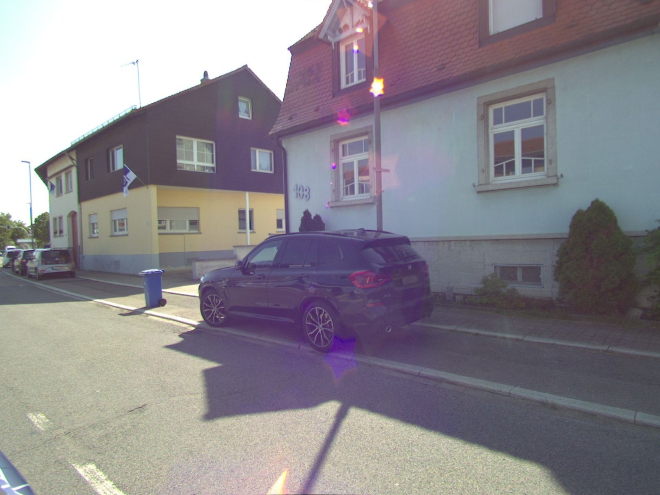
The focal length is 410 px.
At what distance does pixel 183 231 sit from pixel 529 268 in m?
21.8

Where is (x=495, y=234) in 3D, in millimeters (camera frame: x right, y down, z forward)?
(3378, -271, 8566)

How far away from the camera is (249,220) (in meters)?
22.6

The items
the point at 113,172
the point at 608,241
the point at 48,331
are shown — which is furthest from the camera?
the point at 113,172

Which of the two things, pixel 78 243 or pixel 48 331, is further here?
pixel 78 243

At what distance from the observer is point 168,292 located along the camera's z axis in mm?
13160

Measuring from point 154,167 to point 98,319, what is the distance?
11200 mm

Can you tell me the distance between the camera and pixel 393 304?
5427 millimetres

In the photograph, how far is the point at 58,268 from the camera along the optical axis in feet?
63.9

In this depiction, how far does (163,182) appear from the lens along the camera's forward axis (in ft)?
62.1

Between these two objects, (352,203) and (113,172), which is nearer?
(352,203)

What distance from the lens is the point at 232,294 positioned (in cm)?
714

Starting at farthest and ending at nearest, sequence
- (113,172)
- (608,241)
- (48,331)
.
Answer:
(113,172), (48,331), (608,241)

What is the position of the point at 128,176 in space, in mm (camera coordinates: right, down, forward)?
(-9037, -3069, 18062)

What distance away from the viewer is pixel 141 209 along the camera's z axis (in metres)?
19.2

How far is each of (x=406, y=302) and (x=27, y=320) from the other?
861cm

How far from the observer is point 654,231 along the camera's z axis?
6834 millimetres

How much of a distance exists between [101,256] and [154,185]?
6938 millimetres

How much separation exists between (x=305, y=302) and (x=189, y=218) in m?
17.2

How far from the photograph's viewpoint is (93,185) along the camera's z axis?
23010 mm

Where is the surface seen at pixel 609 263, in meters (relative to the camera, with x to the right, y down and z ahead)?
(4.46, 0.26, 6.78)

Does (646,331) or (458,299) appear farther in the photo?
(458,299)

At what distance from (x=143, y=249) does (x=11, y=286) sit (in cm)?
594
